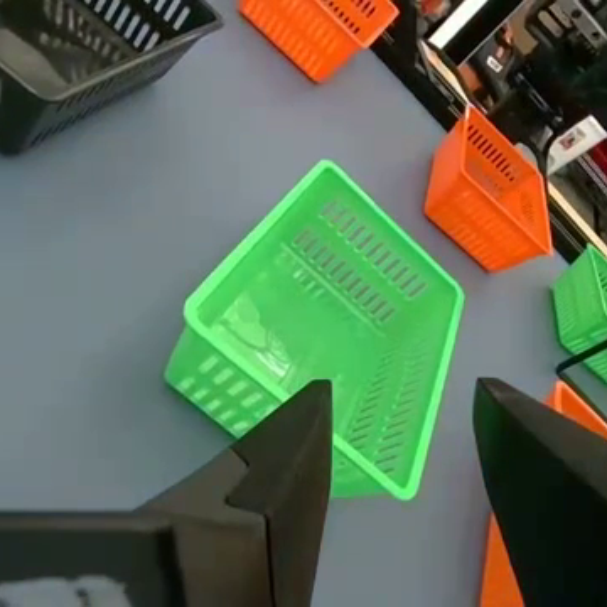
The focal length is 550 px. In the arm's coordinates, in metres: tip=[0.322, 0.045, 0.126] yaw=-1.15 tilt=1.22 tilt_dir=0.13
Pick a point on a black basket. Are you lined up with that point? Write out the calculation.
Black basket: pixel (83, 59)
Going straight down, the gripper lands at: (126, 581)
Error right in the image ≈ -0.108 m
Error up in the image ≈ 0.255 m
Image right, in the arm's axes = (cos(yaw), sin(yaw)) = (cos(-1.15), sin(-1.15)) = (0.408, -0.913)
Image up, in the arm's axes = (-sin(yaw), cos(yaw)) = (0.913, 0.408)
Move = error right × image right + error up × image up = -0.108 × (0.408, -0.913) + 0.255 × (0.913, 0.408) = (0.189, 0.203) m
Target = tip + move = (0.322, 0.045) + (0.189, 0.203) = (0.511, 0.248) m
Length of the move = √(0.189² + 0.203²) = 0.277 m
Lined up (within 0.02 m)? 0.277 ≥ 0.02, so no
